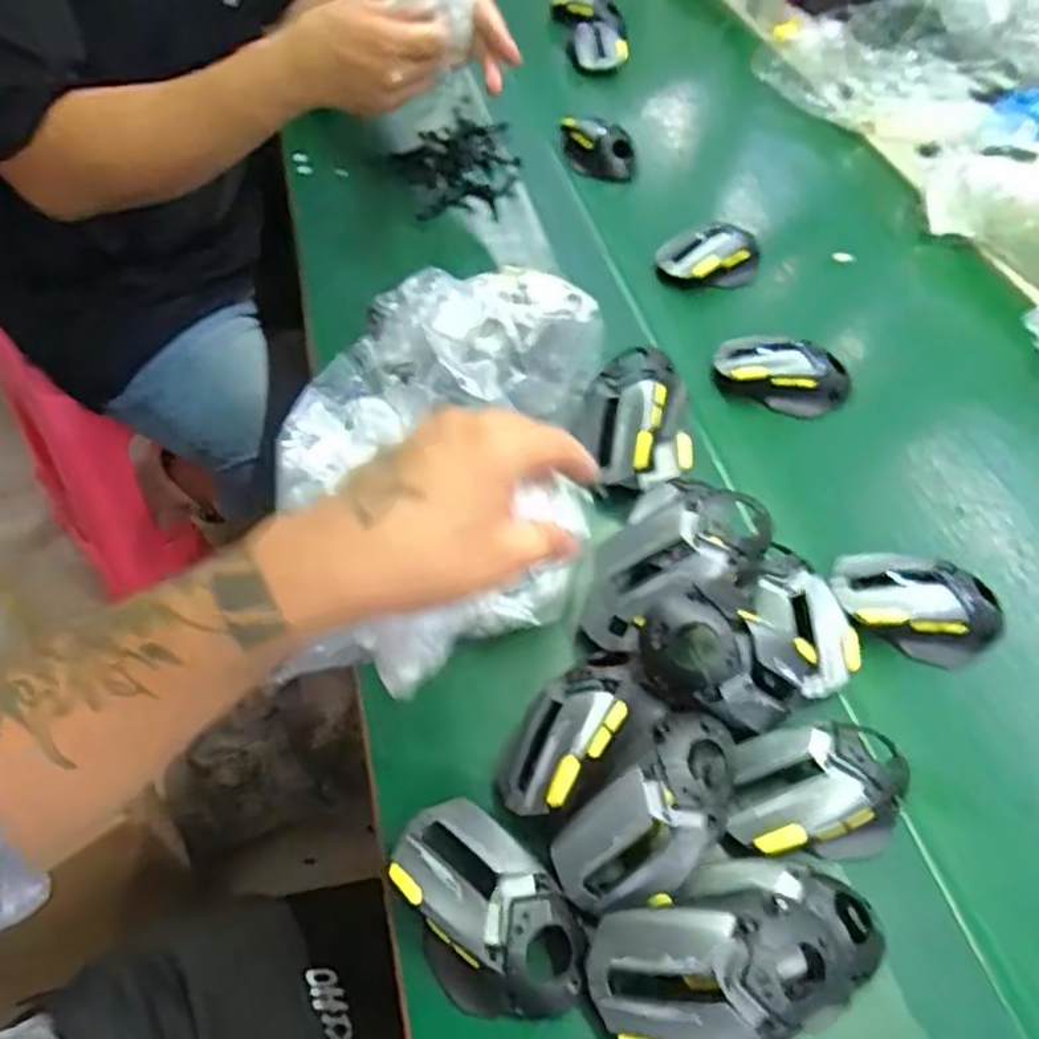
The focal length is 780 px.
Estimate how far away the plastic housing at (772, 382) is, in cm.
67.6
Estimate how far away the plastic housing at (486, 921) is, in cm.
42.2
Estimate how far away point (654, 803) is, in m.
0.40
